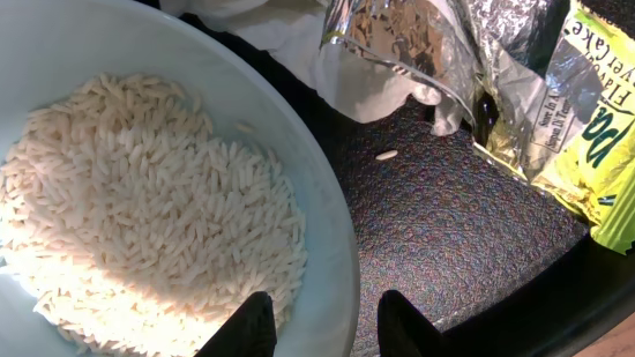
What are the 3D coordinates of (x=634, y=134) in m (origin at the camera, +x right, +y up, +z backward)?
(0.101, 0.014, -0.116)

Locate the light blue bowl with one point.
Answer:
(127, 39)

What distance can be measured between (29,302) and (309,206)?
9.5 cm

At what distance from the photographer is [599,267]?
0.120 meters

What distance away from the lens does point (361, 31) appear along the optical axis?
0.231 ft

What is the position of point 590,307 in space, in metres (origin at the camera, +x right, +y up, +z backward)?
(0.087, -0.041, -0.116)

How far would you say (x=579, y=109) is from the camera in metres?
0.074

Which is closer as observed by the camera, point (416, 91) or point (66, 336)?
point (416, 91)

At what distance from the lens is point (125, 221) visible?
0.109 m

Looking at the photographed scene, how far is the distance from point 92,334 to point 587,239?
0.168 metres

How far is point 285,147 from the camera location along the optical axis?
0.111m

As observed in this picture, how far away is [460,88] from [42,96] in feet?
0.364

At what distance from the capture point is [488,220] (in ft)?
0.411

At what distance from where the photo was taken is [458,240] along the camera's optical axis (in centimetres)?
12.7

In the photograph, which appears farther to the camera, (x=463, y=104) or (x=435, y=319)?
(x=435, y=319)

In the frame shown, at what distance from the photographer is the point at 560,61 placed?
8.9cm

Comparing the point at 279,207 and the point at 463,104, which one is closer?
the point at 463,104

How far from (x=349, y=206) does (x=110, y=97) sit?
0.259ft
